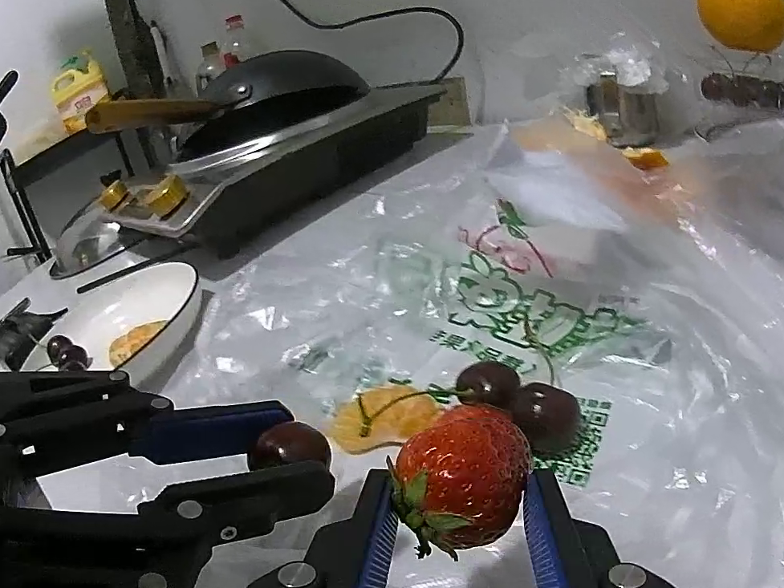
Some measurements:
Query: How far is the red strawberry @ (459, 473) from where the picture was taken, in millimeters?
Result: 106 millimeters.
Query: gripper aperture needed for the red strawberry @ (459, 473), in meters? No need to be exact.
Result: 0.04 meters.
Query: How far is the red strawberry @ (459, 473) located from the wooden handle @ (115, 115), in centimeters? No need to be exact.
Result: 46 centimeters.
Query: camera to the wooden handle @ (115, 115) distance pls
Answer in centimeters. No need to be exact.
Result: 34 centimeters.
